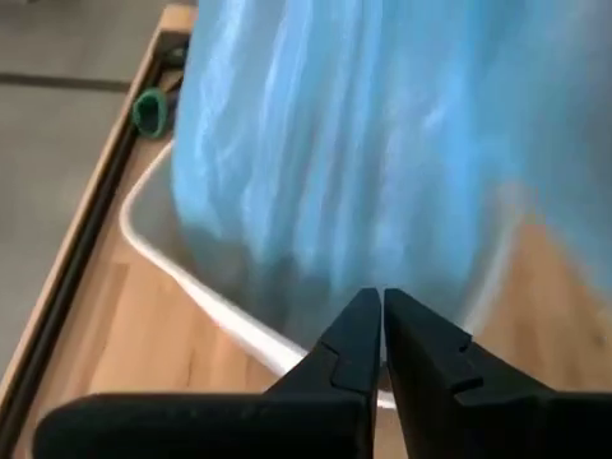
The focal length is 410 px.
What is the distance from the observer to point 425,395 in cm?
6.8

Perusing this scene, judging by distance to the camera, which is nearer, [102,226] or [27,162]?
[102,226]

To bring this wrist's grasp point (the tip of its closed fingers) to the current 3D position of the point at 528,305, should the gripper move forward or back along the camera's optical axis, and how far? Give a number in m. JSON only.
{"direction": "forward", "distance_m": 0.404}

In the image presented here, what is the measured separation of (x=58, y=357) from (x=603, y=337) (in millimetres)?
665

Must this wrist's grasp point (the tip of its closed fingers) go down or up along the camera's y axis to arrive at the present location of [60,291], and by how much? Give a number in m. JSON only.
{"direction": "down", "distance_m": 0.056}

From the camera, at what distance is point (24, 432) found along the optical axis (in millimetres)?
461

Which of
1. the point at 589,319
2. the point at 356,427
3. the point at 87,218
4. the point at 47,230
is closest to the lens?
the point at 356,427

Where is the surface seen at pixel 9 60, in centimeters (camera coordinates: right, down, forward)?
(-131.8, -75.6, 196.9)

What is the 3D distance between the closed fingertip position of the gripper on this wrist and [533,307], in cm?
49.6

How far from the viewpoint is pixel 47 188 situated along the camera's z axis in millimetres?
1619

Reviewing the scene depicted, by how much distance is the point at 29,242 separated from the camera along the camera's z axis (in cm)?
150.7

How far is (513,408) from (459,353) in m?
0.03

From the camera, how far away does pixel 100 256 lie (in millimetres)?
565

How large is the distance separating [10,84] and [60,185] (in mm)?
641

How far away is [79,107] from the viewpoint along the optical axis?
5.976ft

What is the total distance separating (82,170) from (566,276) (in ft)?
5.49

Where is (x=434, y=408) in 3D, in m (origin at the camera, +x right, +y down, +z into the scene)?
(0.021, 0.029, 0.064)

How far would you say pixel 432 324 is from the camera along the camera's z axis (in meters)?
0.08

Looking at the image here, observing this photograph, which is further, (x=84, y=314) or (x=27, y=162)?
(x=27, y=162)

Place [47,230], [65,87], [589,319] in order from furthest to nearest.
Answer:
[65,87]
[47,230]
[589,319]

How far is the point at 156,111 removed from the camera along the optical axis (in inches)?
25.76

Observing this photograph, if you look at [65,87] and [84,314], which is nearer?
[84,314]

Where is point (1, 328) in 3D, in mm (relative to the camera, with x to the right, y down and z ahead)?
(-935, 306, 1356)

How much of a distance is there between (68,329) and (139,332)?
3.35 inches

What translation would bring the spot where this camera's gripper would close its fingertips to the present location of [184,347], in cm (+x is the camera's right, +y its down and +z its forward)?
(-16.3, 12.0, 39.4)

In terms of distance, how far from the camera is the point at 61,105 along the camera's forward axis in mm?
1832

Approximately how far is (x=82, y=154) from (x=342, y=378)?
1881 mm
